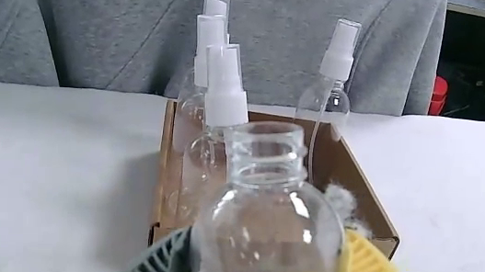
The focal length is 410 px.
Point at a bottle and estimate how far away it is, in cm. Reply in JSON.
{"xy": [267, 240], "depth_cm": 10.6}
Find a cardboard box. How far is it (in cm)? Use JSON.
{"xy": [334, 162], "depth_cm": 39.3}
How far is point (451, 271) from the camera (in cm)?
35.3
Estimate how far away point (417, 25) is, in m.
0.537
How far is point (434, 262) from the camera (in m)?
0.360
